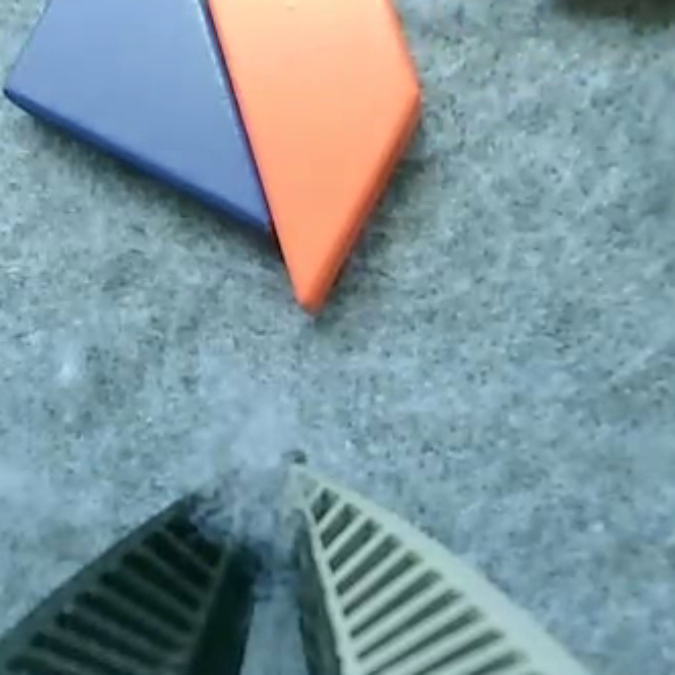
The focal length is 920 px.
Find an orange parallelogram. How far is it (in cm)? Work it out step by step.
Location: (308, 29)
Opposite edges: (238, 102), (407, 52)
Apparent size = sqrt((407 - 238)^2 + (102 - 52)^2) = 176 px
Physical size: about 2.5 cm
Distance = focal length * physical size / apparent size = 920 * 2.5 / 176 = 13.1 cm
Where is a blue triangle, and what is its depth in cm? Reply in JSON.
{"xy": [118, 66], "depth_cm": 13.7}
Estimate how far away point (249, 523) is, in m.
0.136
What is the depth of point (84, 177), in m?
0.147
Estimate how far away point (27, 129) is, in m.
0.149
